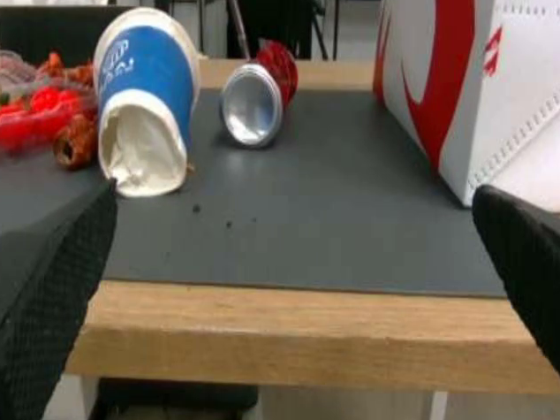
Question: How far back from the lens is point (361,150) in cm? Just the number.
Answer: 38.1

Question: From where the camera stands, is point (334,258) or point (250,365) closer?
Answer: point (250,365)

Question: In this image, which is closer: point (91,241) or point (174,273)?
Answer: point (91,241)

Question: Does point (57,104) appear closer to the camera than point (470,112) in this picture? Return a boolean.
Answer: false

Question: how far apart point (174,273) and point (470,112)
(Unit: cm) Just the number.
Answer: 20.0

